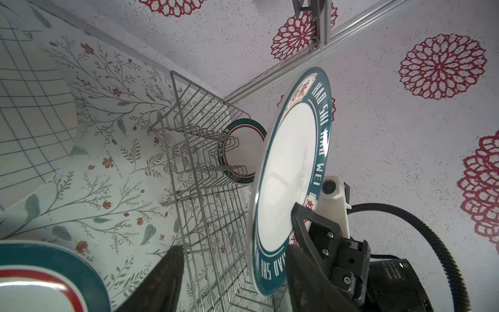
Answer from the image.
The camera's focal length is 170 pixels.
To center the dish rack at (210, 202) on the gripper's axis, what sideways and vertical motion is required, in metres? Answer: To line the gripper up with the dish rack at (210, 202) in its own frame, it should move 0.07 m left and 0.21 m down.
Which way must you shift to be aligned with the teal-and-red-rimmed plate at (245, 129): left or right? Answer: Relative to the gripper, the teal-and-red-rimmed plate at (245, 129) is on the right.
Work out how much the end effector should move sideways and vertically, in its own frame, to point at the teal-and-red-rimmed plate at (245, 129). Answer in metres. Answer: To center the teal-and-red-rimmed plate at (245, 129) on the tool axis, the gripper moves 0.02 m right and 0.08 m down.
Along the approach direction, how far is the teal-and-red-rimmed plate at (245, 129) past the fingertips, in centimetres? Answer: The teal-and-red-rimmed plate at (245, 129) lies ahead of the gripper tips, along the gripper axis, by 41 cm.
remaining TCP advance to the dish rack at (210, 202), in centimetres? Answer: In the pointing direction, the distance still to close between the jaws and the dish rack at (210, 202) is 28 cm.
